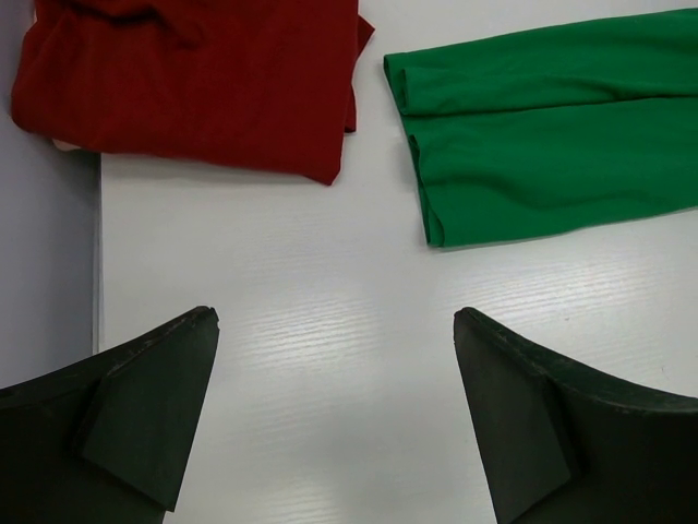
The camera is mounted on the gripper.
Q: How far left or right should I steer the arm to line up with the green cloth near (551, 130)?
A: right 18.0 cm
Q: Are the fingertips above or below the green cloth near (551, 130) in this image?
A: below
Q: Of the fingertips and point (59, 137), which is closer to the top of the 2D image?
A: point (59, 137)
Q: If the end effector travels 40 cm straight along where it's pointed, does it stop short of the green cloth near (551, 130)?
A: no
